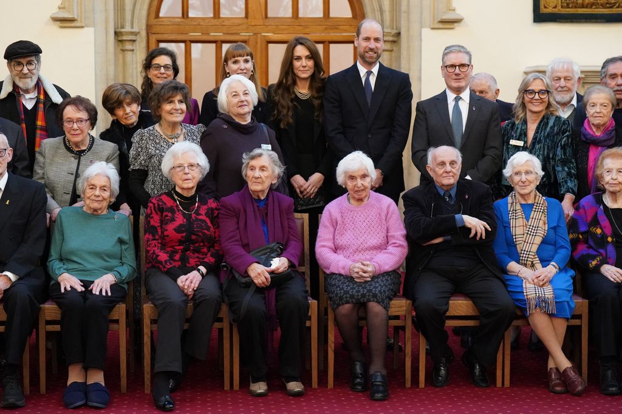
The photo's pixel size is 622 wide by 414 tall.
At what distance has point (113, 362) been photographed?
4.86m

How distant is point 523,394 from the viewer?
4.28 m

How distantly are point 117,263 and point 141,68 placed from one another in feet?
10.3

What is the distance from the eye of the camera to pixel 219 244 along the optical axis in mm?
4586

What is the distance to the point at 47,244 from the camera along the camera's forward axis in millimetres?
4742

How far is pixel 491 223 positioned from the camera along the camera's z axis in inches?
180

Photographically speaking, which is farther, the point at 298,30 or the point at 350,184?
the point at 298,30

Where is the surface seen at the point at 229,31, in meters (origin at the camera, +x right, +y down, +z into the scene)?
(-0.70, -1.51, 7.48)

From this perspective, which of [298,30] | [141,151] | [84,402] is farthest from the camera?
[298,30]

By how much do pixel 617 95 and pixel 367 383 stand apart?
243 cm

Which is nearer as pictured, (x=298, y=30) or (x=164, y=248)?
(x=164, y=248)

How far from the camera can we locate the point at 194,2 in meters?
7.48

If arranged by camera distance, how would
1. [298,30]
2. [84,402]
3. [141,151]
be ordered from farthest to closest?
[298,30], [141,151], [84,402]

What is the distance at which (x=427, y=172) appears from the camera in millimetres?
4926

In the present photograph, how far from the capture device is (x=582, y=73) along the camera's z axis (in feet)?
23.2

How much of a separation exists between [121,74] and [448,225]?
381 cm

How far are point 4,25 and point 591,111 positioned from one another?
4.61 m

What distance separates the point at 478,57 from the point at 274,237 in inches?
130

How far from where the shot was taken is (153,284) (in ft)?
14.4

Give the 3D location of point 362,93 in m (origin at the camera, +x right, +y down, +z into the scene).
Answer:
(0.31, -0.68, 5.20)

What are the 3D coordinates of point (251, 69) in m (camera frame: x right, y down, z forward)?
(-0.37, -0.85, 5.36)

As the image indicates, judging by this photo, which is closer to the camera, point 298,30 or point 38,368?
point 38,368

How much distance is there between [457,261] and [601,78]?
1761 mm
